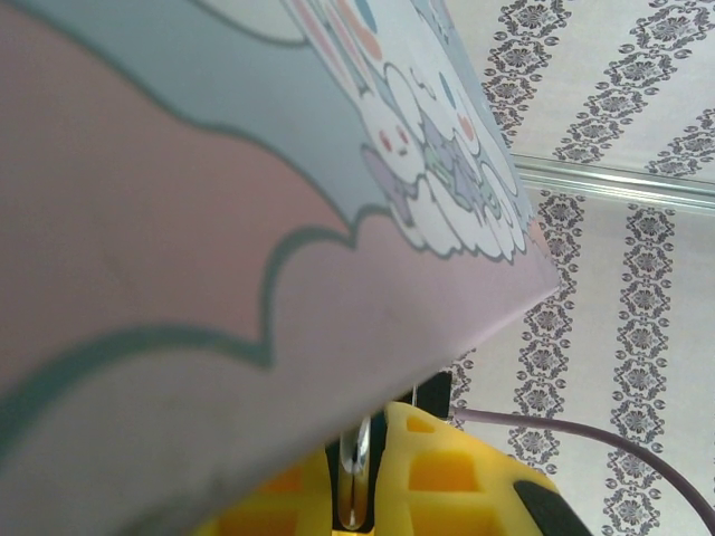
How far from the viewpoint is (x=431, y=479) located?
0.07 m

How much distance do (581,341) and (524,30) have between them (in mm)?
436

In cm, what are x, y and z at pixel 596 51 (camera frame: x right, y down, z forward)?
(27.7, -24.8, 48.9)

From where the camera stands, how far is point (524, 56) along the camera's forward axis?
51.6 cm

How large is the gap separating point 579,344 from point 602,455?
155 millimetres

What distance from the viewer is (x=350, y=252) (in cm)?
6.4

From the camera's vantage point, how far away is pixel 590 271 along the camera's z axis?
26.73 inches

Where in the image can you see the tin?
[169,280]

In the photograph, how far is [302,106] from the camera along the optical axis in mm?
66

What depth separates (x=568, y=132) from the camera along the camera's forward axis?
2.076 feet

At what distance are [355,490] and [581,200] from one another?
0.76 meters

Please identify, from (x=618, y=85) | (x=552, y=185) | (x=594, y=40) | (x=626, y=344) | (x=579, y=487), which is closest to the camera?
(x=594, y=40)

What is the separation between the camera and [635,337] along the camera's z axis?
25.44 inches

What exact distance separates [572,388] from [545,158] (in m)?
0.36

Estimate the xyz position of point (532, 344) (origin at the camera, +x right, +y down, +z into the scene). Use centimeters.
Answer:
(27.5, 11.0, 66.0)

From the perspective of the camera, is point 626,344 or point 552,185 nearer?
point 626,344

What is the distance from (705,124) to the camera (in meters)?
0.56

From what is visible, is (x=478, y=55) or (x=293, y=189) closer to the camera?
(x=293, y=189)
